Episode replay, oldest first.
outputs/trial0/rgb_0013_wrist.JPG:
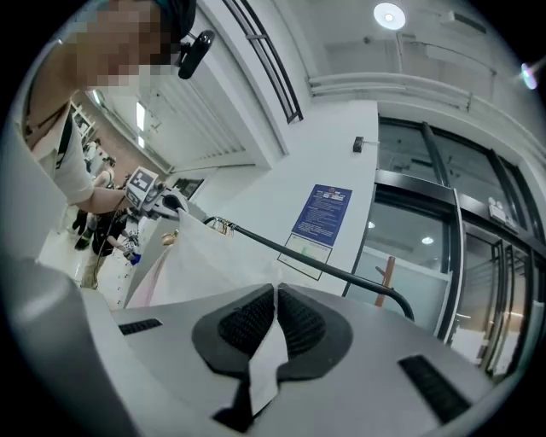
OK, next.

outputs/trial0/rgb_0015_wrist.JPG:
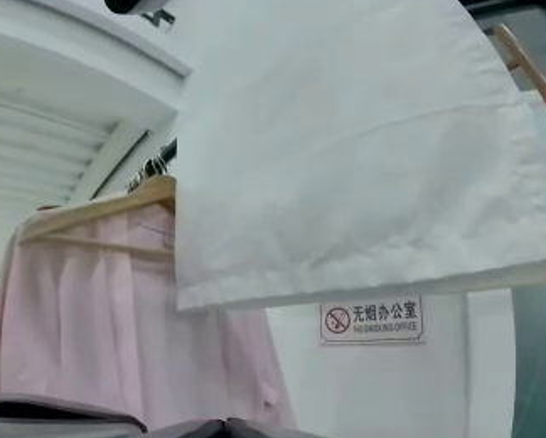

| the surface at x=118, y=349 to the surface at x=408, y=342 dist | 56.7cm |
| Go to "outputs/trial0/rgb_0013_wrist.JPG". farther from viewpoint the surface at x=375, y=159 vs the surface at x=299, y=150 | the surface at x=299, y=150 |
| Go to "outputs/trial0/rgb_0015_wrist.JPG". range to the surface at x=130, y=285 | 30.6cm |
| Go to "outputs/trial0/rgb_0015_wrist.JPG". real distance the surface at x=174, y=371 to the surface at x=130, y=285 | 14.2cm |
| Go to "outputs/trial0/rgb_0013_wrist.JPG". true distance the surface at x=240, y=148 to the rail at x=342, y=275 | 204.1cm |
